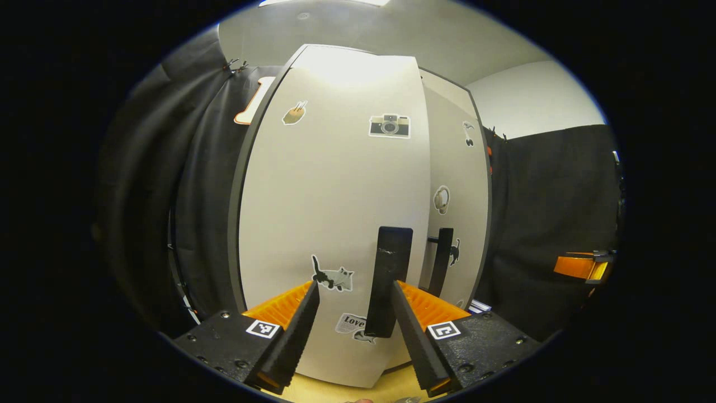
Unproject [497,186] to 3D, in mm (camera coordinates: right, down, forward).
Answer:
(793, -114, 783)

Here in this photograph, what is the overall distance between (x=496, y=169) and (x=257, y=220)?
1.12 m

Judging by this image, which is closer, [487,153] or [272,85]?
[272,85]

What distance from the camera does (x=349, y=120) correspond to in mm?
210

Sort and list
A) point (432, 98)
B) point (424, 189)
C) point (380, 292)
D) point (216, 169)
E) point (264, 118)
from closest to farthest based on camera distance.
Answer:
point (380, 292) → point (424, 189) → point (264, 118) → point (432, 98) → point (216, 169)

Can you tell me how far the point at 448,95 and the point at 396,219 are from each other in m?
0.41

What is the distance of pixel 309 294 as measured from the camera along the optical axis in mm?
117

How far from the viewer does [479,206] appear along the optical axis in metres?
0.31

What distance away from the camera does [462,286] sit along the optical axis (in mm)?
297

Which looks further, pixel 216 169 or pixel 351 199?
pixel 216 169

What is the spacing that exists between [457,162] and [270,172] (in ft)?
1.05

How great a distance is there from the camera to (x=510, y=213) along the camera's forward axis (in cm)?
77.7

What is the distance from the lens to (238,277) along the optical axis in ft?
0.64

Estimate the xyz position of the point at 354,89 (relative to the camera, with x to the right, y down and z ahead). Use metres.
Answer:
(-0.004, -0.198, 0.219)

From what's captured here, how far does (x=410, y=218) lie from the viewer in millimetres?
181

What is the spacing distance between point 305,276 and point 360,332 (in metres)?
0.11

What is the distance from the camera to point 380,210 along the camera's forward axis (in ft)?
0.62

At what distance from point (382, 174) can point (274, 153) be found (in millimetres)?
144

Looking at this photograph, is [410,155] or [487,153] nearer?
[410,155]

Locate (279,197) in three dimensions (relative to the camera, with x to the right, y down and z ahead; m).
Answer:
(-0.096, -0.009, 0.204)

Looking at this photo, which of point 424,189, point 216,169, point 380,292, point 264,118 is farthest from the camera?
point 216,169

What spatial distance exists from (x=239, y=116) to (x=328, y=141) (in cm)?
56.8

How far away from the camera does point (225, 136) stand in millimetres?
482
